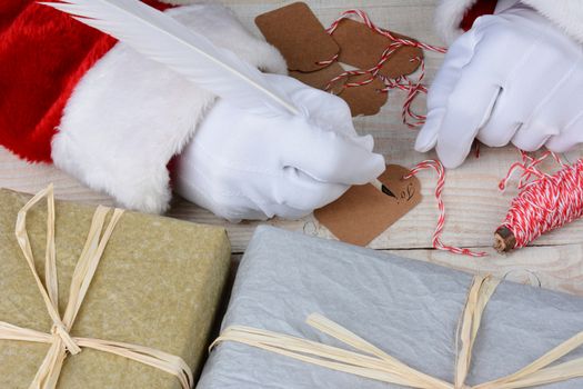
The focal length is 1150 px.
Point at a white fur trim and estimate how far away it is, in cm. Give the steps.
Pixel: (143, 113)
Edge pixels: (79, 178), (237, 22)
Span in the image = √((237 − 79)² + (178 − 22)²) = 222 px
Real span ≈ 14.0 cm
Depth = focal length × real span ÷ span in the image = 1150 × 14.0 ÷ 222 = 72.5 cm
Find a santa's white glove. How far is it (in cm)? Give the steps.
Pixel: (274, 157)
Edge pixels: (177, 175), (372, 141)
Span in the image = √((372 − 177)² + (175 − 141)²) = 198 px
Real span ≈ 12.4 cm
Depth = focal length × real span ÷ span in the image = 1150 × 12.4 ÷ 198 = 72.0 cm
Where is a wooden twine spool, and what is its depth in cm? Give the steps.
Pixel: (540, 202)
Edge pixels: (496, 249), (580, 159)
Span in the image = √((580 − 496)² + (249 − 159)²) = 123 px
Real span ≈ 7.9 cm
Depth = focal length × real span ÷ span in the image = 1150 × 7.9 ÷ 123 = 73.9 cm
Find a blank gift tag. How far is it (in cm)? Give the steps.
Pixel: (371, 207)
Edge pixels: (329, 229), (419, 182)
Span in the image = √((419 − 329)² + (229 − 182)²) = 102 px
Real span ≈ 6.9 cm
Depth = focal length × real span ÷ span in the image = 1150 × 6.9 ÷ 102 = 77.8 cm
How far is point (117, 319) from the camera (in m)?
0.666
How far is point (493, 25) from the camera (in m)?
0.761
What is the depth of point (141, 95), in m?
0.727
